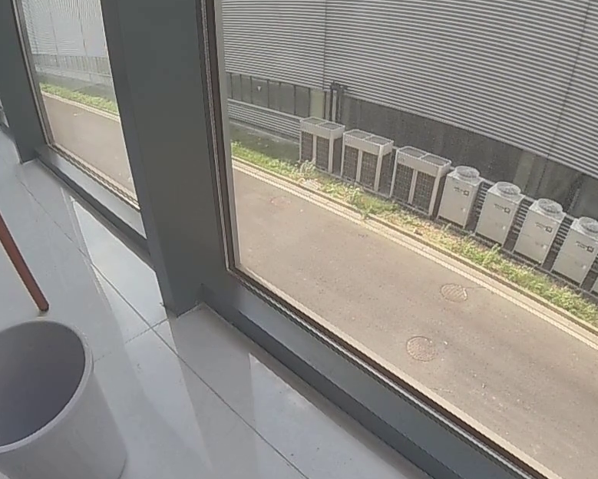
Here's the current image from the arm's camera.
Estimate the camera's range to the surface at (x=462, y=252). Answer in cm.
53 cm

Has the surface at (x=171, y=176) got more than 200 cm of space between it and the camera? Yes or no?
no

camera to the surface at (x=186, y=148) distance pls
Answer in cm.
72 cm

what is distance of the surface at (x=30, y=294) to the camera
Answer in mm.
828 mm

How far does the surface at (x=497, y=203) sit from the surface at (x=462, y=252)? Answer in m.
0.09 m

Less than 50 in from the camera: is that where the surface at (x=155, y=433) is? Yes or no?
yes

